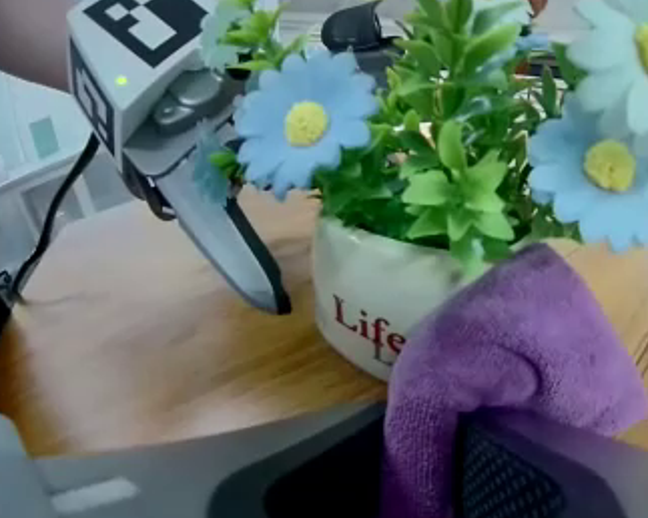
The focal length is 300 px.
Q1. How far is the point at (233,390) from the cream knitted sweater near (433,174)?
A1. This image doesn't seem to have a cream knitted sweater in it.

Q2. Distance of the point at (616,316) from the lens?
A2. I'd say 13.6cm.

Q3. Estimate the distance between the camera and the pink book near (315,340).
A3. There isn't a pink book in this view.

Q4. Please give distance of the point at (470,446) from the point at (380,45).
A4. I'd say 113.0cm.

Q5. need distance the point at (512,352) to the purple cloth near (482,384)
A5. About 1.4cm apart.

